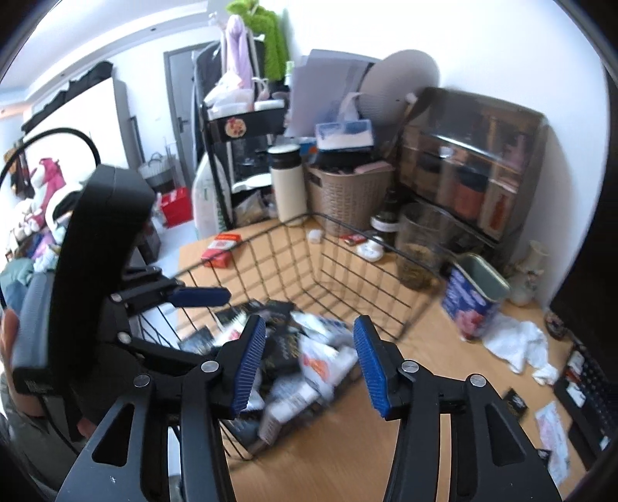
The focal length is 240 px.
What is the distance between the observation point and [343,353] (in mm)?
217

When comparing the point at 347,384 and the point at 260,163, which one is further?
the point at 260,163

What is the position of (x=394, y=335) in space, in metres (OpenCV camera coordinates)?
(0.118, 0.104, 0.299)

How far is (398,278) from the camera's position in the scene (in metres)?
0.376

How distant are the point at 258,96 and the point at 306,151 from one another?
0.671 ft

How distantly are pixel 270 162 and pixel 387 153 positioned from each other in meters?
0.244

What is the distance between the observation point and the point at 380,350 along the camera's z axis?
0.088 metres

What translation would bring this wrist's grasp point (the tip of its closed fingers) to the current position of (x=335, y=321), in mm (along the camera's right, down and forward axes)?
(29, 32, 132)

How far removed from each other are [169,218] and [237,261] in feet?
7.116

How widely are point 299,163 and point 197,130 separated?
38.67 inches

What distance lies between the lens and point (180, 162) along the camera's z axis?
2491 millimetres

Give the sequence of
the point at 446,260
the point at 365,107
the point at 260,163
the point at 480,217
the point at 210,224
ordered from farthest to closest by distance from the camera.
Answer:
the point at 260,163 > the point at 210,224 > the point at 365,107 > the point at 446,260 > the point at 480,217

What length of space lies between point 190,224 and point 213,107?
2015 millimetres

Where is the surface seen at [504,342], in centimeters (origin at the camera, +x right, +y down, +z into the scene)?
(27.2, 11.5, 23.1)

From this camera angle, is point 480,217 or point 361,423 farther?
point 480,217

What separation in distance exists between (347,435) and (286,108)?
0.577 m

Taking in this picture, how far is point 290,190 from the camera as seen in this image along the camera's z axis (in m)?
0.483

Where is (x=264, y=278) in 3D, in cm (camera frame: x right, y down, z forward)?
(-7.6, 3.2, 40.8)

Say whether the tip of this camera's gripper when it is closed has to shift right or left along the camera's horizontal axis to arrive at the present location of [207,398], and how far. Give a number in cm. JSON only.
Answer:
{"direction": "left", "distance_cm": 3.2}

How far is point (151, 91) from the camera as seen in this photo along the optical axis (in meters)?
1.881

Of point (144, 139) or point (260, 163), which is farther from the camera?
point (144, 139)

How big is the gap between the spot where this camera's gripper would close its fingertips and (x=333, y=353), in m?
0.083

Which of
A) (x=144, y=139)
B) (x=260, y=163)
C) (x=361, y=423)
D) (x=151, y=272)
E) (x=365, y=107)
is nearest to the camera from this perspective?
(x=151, y=272)

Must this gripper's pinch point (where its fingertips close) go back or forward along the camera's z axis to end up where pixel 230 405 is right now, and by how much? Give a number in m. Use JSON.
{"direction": "back", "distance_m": 0.068}

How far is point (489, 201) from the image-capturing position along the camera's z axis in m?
0.252

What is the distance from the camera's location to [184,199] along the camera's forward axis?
2107mm

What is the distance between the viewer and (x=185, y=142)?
2.396 metres
